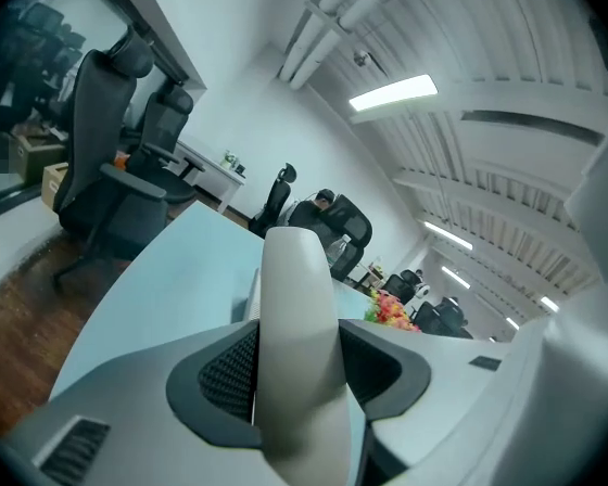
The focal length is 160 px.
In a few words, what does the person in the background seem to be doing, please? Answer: Sitting at a desk, perhaps working
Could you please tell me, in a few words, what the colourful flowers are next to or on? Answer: On the light-coloured desk
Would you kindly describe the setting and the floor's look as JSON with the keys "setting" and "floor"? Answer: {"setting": "office", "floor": "brown, wood-look"}
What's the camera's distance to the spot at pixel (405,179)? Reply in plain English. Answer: The spot at pixel (405,179) sits 309.9 cm from the camera.
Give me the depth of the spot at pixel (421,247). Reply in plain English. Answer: The depth of the spot at pixel (421,247) is 427.6 cm.
